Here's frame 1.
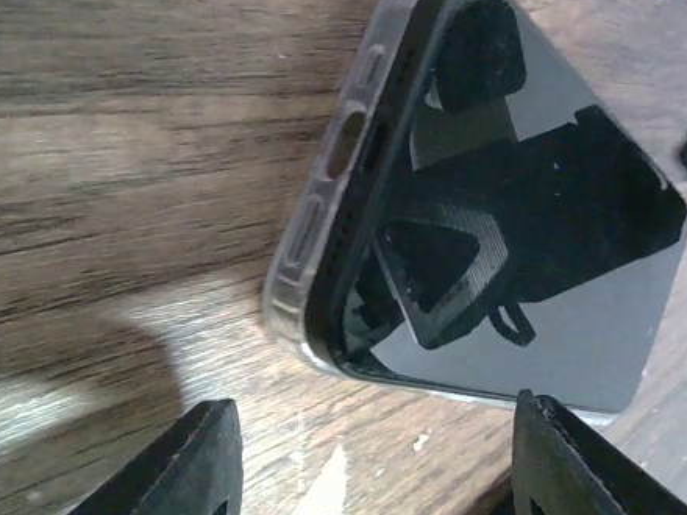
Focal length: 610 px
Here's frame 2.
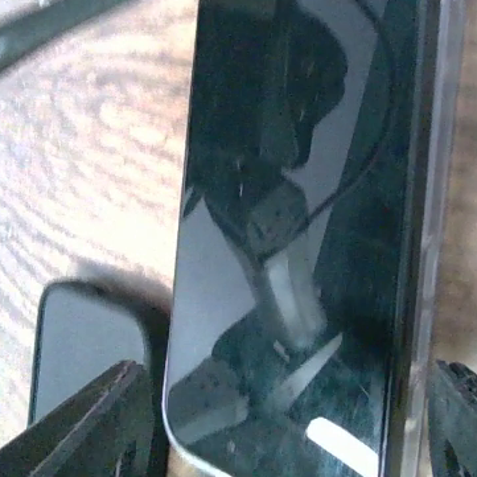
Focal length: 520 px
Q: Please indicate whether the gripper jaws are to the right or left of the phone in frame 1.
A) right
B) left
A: B
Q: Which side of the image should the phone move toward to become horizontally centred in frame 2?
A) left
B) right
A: A
